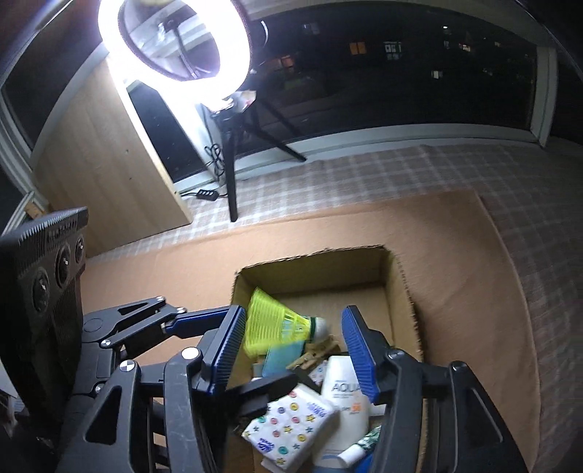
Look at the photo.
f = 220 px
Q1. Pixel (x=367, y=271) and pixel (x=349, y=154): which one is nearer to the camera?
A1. Should be pixel (x=367, y=271).

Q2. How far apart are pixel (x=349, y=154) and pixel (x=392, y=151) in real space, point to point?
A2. Looks like 9.8 cm.

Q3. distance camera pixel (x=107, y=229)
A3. 50.6 cm from the camera.

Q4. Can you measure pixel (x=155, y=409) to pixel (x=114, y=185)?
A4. 55.9 cm

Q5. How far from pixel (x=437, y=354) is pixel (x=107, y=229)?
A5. About 81.0 cm apart.

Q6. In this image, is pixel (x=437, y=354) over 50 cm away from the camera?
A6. No.

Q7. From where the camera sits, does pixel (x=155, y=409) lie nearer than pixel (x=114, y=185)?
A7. Yes.

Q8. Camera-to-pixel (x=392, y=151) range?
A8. Looks like 42.4 cm.

